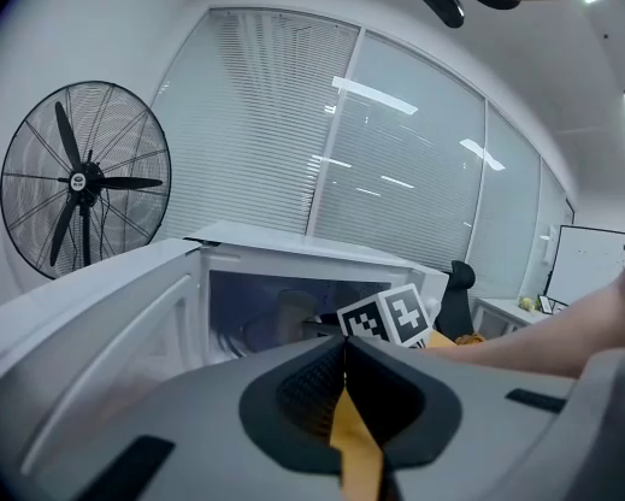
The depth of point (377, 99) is 80.7 cm.
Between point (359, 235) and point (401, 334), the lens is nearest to point (401, 334).
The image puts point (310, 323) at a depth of 30.3 cm.
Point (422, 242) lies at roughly 95.9 cm from the camera.
